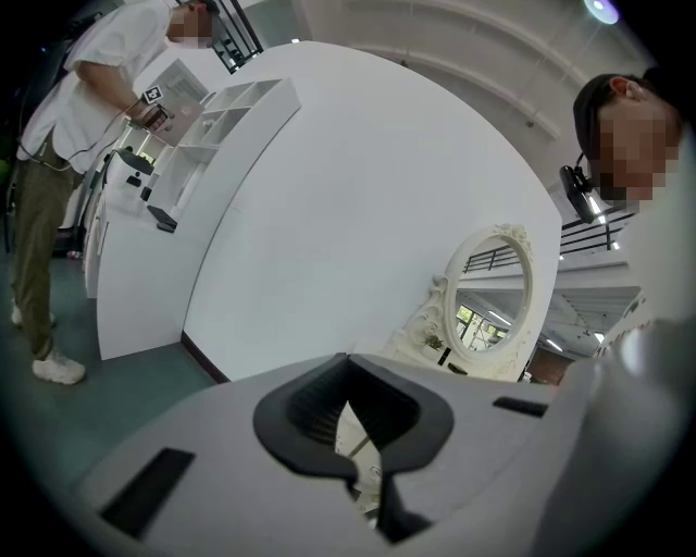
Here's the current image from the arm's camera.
<question>Of the spot at pixel (456, 369) and the spot at pixel (311, 229), which sits deeper in the scene?</question>
<answer>spot at pixel (311, 229)</answer>
<question>From this vantage point, how far off is the spot at pixel (394, 305)? Use cm. Digits only.</question>
<answer>68.9</answer>
<question>How far into the scene is the spot at pixel (296, 195), counting from the camera? Use cm. Digits only.</question>
<answer>77.9</answer>
